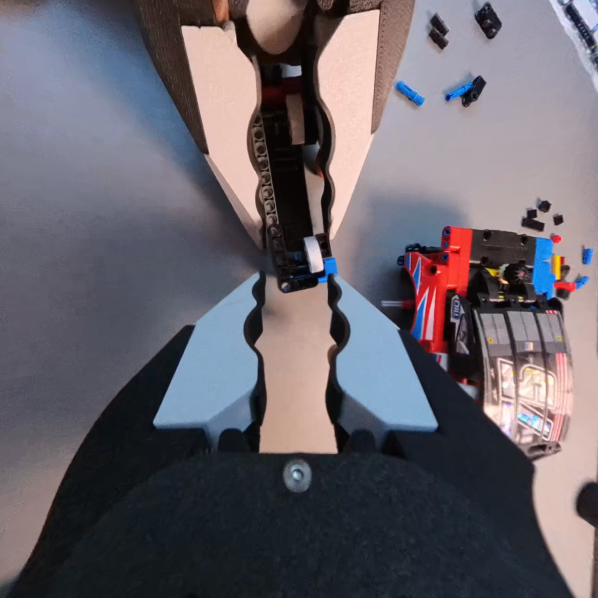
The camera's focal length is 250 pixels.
Going by depth from the camera, is the point at x=191, y=117 the nearer one relative to the point at x=341, y=266? Answer yes or no.
=> yes
The point at x=550, y=476: how much farther than the point at x=309, y=293 (metres)? No need to be exact.
=> Roughly 0.08 metres farther from the camera.
Is it the case that the point at x=522, y=96 lies farther from the camera than the point at x=314, y=167? Answer yes or no.
=> yes
Could you estimate how far the point at x=338, y=431 is from the camera (metres)? No need to be exact.
=> The camera is 0.19 metres from the point at x=338, y=431.
